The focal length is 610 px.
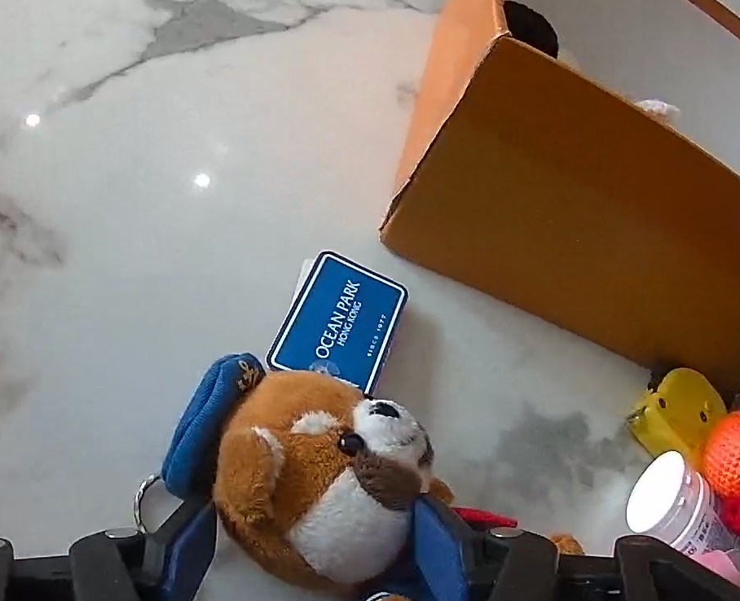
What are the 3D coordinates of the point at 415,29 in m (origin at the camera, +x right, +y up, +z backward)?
(0.033, 0.183, -0.381)

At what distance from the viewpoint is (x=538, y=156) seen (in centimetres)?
20.9

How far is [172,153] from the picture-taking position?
26.6 cm

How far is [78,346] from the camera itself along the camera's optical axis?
8.22 inches

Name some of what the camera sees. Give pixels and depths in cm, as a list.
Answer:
- orange cardboard box (627, 226): 22.3 cm
- marble tabletop (6, 144): 24.2 cm
- brown-and-white plush dog (323, 470): 14.5 cm

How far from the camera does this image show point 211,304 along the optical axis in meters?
0.235

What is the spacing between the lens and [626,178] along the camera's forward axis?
0.204 meters

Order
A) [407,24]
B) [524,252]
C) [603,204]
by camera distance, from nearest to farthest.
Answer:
[603,204]
[524,252]
[407,24]

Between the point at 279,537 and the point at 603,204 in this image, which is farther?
the point at 603,204

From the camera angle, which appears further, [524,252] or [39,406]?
[524,252]

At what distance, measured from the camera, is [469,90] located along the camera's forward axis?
19.4cm

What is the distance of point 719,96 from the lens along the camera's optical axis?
1.079 ft

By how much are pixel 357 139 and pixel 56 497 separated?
0.725 ft

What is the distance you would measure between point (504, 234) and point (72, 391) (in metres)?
0.179

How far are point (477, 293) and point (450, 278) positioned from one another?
15 millimetres

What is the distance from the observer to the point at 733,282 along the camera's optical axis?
0.228m

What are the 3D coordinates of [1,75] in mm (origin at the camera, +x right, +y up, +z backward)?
(-189, 124, -261)

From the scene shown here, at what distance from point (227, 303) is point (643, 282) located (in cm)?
17.6
